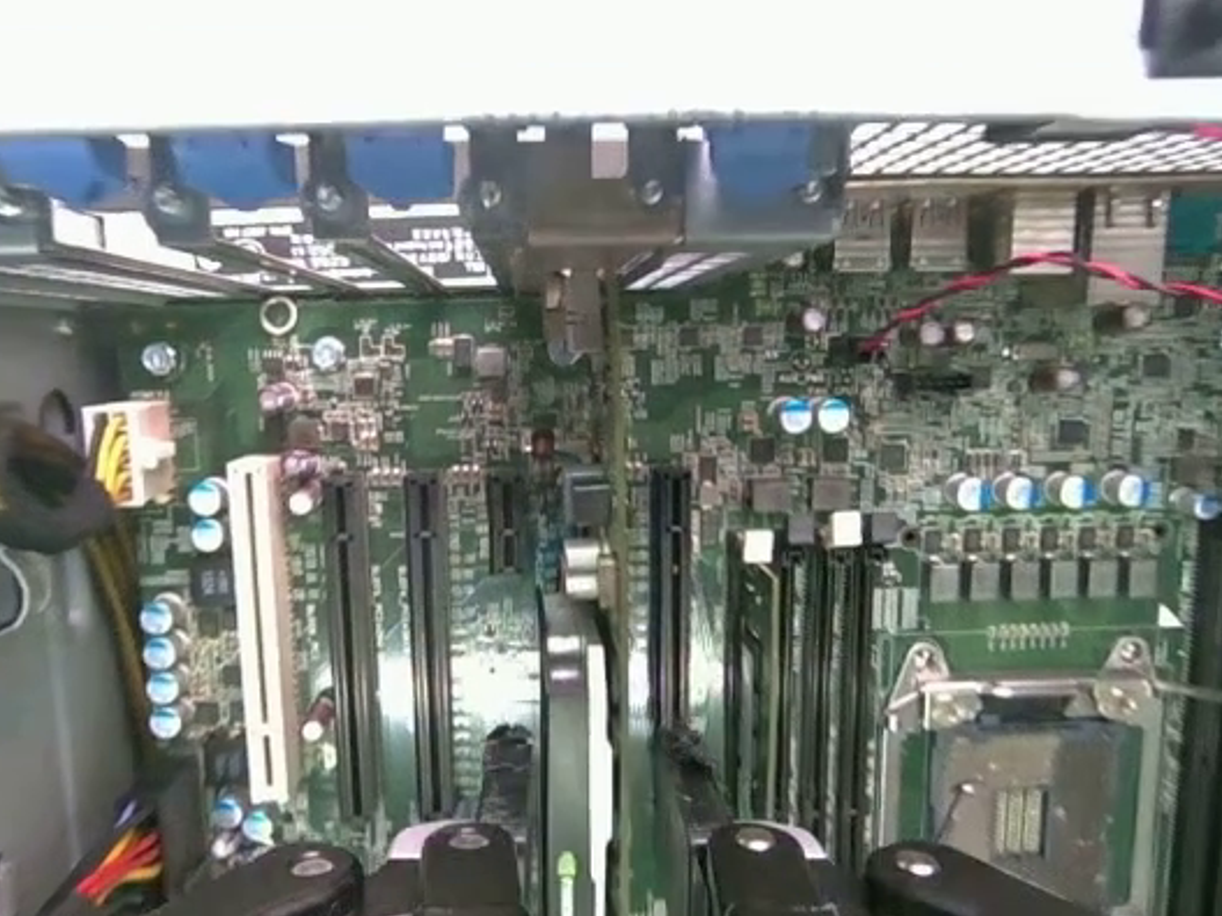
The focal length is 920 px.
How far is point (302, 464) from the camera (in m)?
0.221
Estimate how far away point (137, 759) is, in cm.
24.1
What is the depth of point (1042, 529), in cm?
23.4
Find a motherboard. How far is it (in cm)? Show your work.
Location: (882, 557)
Opposite edges: (152, 700), (1199, 541)
Span in pixels = √((1199 - 152)² + (700 - 541)²) = 1059 px
Physical span ≈ 27.2 cm
Depth = focal length · physical span / span in pixels = 920 · 27.2 / 1059 = 23.6 cm
